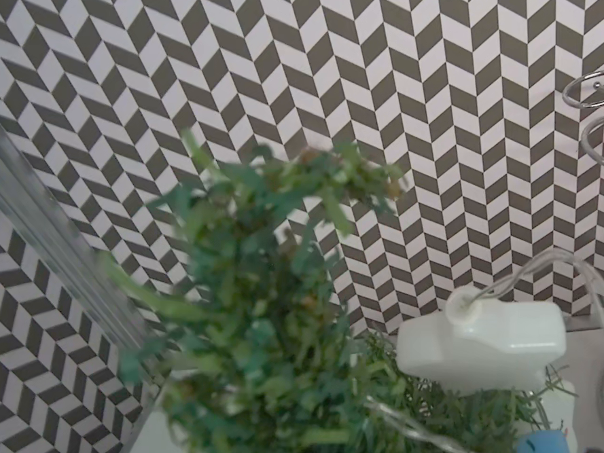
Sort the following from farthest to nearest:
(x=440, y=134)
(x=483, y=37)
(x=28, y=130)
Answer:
(x=28, y=130) > (x=440, y=134) > (x=483, y=37)

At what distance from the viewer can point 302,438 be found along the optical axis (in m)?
0.10

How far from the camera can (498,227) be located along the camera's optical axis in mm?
482

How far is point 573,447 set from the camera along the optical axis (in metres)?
0.30

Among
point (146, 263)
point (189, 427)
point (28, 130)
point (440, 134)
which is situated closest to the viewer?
point (189, 427)

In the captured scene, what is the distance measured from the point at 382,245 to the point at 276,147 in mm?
165

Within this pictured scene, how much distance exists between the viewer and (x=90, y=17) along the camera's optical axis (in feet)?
1.40

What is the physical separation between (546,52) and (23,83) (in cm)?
48.2

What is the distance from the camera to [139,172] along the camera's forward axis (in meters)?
0.52

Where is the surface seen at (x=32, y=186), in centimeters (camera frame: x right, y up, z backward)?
(-27.8, 4.3, -56.4)

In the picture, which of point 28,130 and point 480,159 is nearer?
point 480,159

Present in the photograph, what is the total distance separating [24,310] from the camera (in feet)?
1.93

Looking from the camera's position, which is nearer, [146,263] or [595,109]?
[595,109]

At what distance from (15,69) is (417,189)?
393 millimetres

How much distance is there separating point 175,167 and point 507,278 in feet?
1.29

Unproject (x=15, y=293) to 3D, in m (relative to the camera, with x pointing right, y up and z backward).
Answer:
(-0.298, -0.065, -0.582)

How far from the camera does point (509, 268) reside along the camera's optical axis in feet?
1.69

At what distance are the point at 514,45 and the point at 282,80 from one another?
0.21 meters

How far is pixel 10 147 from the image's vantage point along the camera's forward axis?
54.0 centimetres

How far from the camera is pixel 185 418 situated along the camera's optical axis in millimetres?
104

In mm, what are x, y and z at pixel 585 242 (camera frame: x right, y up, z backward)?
(321, -19, -465)

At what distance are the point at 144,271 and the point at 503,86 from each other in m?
0.47
